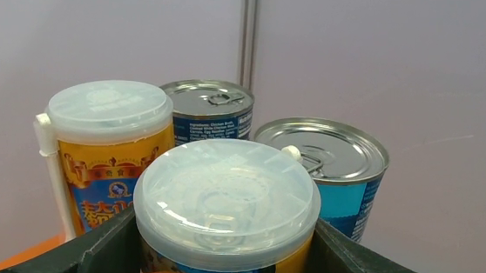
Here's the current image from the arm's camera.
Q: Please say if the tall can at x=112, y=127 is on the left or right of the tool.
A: left
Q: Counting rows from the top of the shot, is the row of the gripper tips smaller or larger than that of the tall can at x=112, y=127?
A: larger
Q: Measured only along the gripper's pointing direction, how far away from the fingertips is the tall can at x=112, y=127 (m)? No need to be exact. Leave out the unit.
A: 0.04
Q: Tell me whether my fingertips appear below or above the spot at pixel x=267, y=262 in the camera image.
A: above
